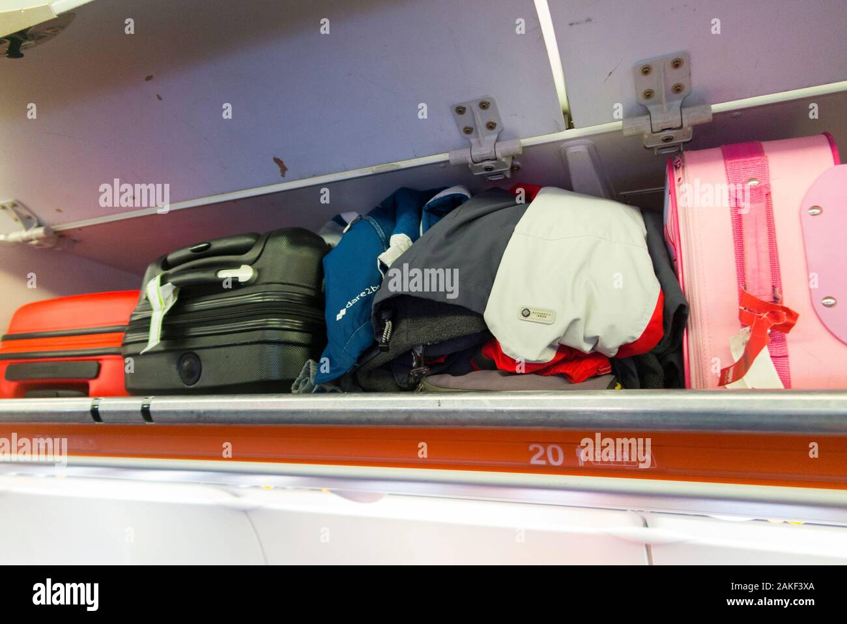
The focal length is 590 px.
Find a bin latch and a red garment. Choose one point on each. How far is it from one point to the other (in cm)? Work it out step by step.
Bin latch: at (665, 104), depth ≈ 90.8 cm
Red garment: at (556, 366), depth ≈ 88.3 cm
Offset across the image ≈ 43.3 cm
Depth offset = 90.8 - 88.3 = 2.5 cm
Total distance = √(offset across the image² + depth offset²) = √(43.3² + 2.5²) = 43.4 cm
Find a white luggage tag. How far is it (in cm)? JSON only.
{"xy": [158, 307], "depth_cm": 105.7}
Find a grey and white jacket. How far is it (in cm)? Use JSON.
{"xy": [538, 273], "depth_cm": 86.8}
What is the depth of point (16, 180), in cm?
131.7
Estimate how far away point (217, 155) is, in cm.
116.0
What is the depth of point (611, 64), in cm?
87.3
